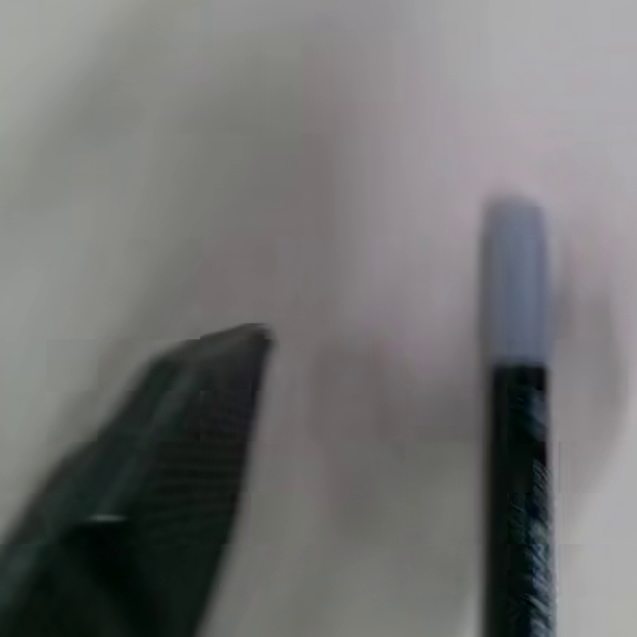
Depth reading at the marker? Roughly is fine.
~10 cm.
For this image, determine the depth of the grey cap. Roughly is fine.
~12 cm.
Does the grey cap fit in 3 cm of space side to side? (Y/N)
Y.
